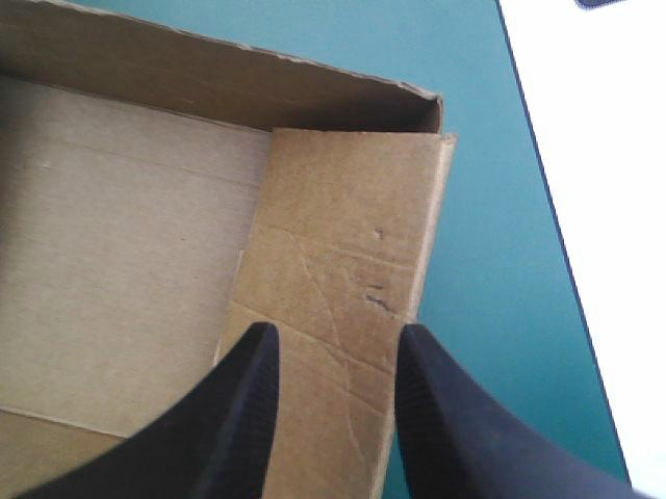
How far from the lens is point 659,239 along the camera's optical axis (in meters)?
0.29

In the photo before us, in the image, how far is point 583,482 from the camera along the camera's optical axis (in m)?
0.06

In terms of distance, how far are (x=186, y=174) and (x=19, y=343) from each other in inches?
5.32

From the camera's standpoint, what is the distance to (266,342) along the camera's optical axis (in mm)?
107

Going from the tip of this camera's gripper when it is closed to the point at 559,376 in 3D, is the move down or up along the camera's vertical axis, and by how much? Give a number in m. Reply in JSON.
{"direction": "down", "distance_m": 0.052}

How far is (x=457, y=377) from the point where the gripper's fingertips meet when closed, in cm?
3.7

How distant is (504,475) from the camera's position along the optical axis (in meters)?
0.07

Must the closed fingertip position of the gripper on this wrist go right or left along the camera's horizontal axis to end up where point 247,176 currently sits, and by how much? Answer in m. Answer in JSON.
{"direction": "left", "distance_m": 0.049}

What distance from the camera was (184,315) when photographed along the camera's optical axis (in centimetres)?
28.9

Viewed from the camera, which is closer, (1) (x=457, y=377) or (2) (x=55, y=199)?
(1) (x=457, y=377)

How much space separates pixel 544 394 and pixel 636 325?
0.06m

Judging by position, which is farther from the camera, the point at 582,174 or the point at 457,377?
the point at 582,174

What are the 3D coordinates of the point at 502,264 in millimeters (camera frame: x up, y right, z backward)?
(-22, 95, -288)

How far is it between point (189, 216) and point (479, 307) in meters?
0.17

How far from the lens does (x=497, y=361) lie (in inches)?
11.31

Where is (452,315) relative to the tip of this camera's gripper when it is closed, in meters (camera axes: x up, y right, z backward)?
(-0.018, 0.066, -0.165)

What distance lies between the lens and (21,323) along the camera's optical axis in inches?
11.54

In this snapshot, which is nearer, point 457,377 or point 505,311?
point 457,377

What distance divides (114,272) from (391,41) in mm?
202

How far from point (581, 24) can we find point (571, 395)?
20.7 centimetres

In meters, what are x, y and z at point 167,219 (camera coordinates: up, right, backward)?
(0.003, -0.092, -0.289)

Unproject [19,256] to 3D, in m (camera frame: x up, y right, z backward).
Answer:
(-0.018, -0.176, -0.293)

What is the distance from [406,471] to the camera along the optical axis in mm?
109

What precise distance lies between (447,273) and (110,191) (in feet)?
0.64

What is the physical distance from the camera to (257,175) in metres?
0.29
